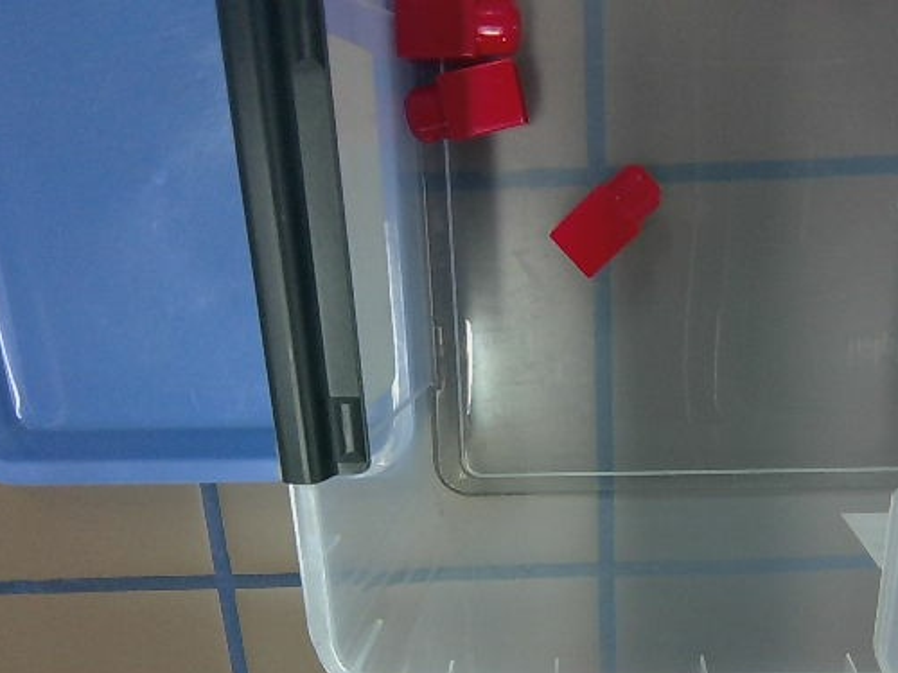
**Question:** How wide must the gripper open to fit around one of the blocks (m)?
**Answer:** Looks like 0.032 metres.

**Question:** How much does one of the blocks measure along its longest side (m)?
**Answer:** Looks like 0.058 metres.

